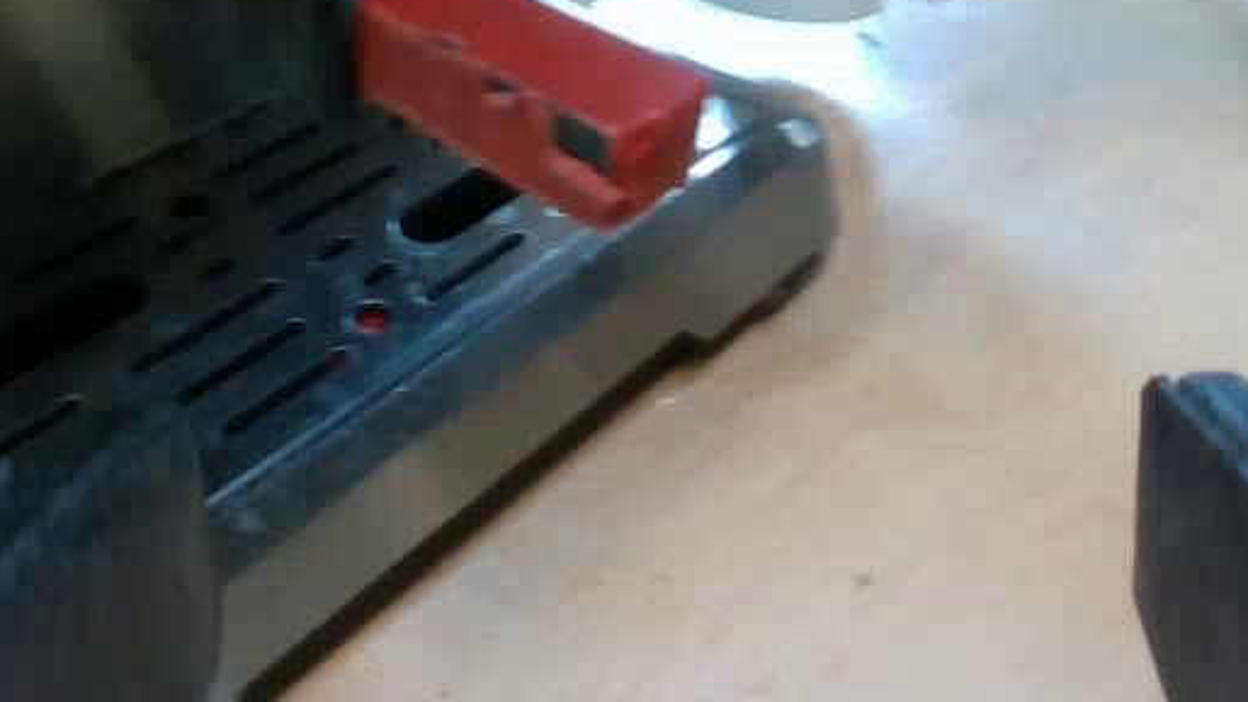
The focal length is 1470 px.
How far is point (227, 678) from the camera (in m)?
0.305
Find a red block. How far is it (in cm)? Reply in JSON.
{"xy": [532, 91], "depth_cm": 17.9}
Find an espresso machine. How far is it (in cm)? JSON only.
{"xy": [132, 42], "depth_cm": 39.7}
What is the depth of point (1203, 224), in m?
0.498
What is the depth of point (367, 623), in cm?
34.6
